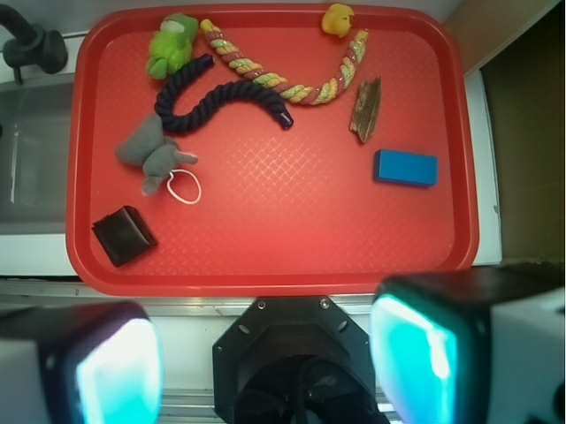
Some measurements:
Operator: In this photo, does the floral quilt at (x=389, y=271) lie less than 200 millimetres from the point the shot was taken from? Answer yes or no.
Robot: I can't spot any floral quilt.
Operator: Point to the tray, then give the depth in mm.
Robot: (x=265, y=281), 281 millimetres
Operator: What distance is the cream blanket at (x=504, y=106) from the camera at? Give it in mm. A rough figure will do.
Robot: This image doesn't seem to have a cream blanket in it.
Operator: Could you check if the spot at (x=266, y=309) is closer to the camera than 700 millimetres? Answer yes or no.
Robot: Yes.
